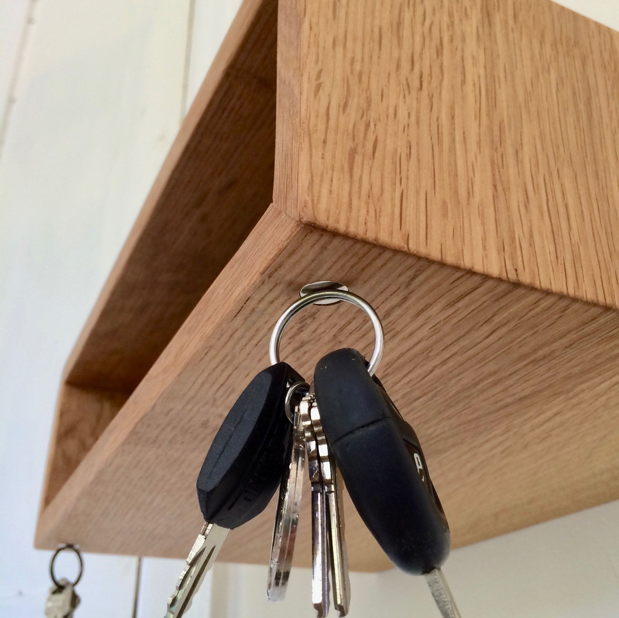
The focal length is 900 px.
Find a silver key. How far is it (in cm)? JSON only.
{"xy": [287, 512], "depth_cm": 24.6}
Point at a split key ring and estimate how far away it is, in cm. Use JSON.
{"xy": [327, 297], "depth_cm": 23.5}
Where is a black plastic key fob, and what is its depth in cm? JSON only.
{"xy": [380, 464], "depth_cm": 21.7}
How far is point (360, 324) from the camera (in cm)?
25.6
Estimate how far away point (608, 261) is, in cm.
24.9
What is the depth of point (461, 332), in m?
0.252
